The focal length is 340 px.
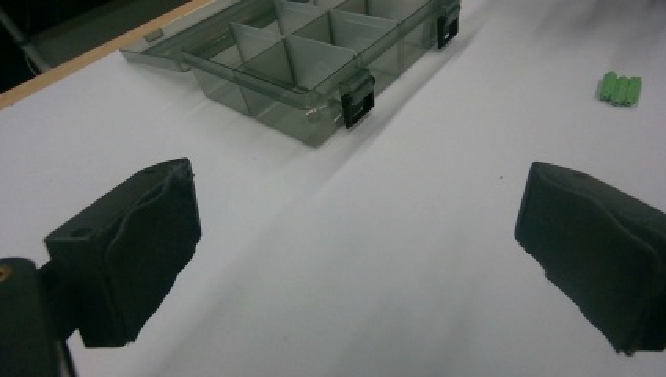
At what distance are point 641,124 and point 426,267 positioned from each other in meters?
0.158

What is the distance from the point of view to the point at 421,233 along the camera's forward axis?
16.7cm

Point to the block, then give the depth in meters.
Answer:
[621, 88], 0.209 meters

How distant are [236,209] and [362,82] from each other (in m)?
0.107

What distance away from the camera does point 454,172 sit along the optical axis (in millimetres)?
190

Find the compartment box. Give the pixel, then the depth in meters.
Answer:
[314, 71], 0.241 meters

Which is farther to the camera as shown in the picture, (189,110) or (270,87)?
(189,110)

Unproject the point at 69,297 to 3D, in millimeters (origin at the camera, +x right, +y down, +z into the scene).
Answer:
(-47, 20, 61)

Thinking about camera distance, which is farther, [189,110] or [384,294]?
[189,110]

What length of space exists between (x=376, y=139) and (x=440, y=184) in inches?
2.09

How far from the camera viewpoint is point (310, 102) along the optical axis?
191 mm

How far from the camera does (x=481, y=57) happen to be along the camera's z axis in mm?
263

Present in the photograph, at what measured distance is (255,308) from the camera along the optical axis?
15.3 centimetres

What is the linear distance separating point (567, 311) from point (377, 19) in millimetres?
207

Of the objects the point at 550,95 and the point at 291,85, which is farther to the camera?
the point at 291,85

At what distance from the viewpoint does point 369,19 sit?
242mm

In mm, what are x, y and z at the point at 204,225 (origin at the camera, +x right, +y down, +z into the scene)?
(-71, 21, 190)

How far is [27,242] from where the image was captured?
0.199 metres

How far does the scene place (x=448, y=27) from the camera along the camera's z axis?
0.879 ft
